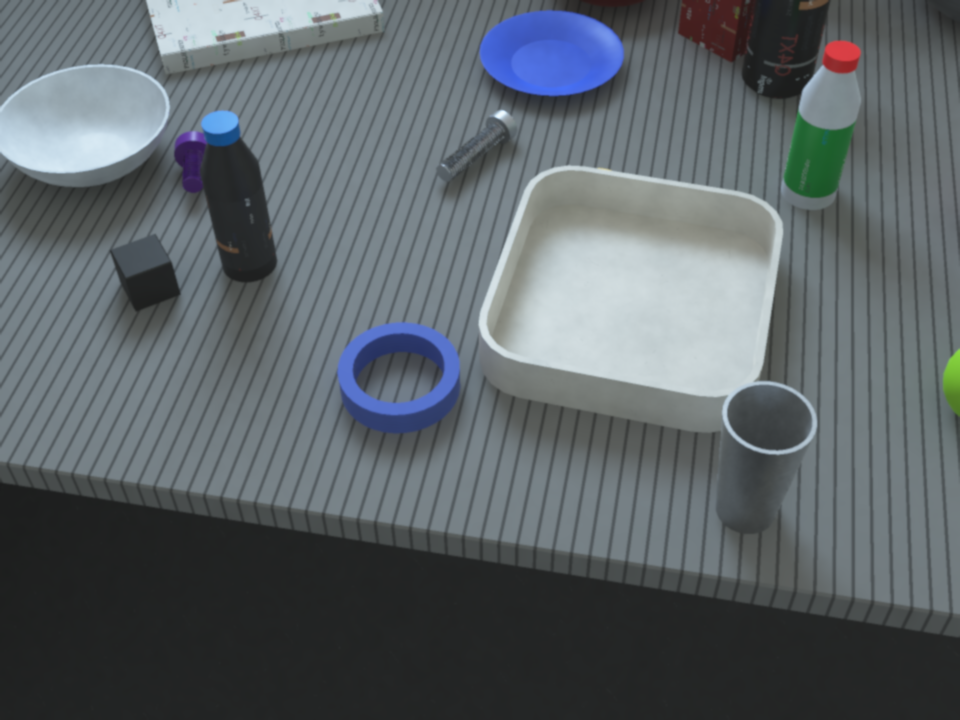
**Question:** Nearer to camera: the bottle at (x=823, y=130), or the cup at (x=754, y=469)?
**Answer:** the cup

**Question:** depth of the plate at (x=551, y=53)
A rough figure will do.
**Answer:** about 1.3 meters

**Question:** Give me the range from the camera to the point at (x=634, y=190). A rough figure will do.
**Answer:** about 1.1 meters

**Question:** Report the depth value at the tray at (x=631, y=296). A rough figure will do.
**Answer:** about 1.1 meters

**Question:** Depth-wise, which is further back, the point at (x=181, y=559) or the point at (x=573, y=48)?
**Answer:** the point at (x=181, y=559)

**Question:** What distance separates the cup at (x=754, y=469) from the point at (x=634, y=190)? A rough figure will do.
**Answer:** about 0.4 meters

**Question:** I'd like the distance from the camera to the point at (x=39, y=84). A rough figure will do.
**Answer:** about 1.2 meters

